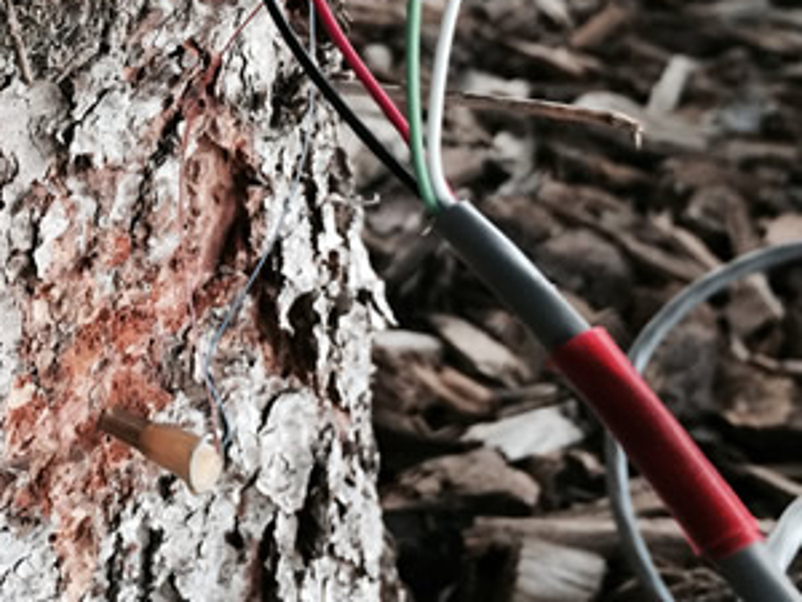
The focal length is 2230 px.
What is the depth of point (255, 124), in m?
0.340
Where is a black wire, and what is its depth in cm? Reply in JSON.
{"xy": [319, 76], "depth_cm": 30.5}
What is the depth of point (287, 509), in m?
0.357
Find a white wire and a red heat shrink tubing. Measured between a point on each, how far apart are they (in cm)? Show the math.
White wire: at (447, 49), depth ≈ 28.8 cm
Red heat shrink tubing: at (656, 445), depth ≈ 26.7 cm
Difference across the image ≈ 5.2 cm
Depth difference = 28.8 − 26.7 = 2.1 cm
Straight-line distance = √(difference across the image² + depth difference²) = √(5.2² + 2.1²) = 5.6 cm
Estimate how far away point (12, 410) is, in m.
0.318
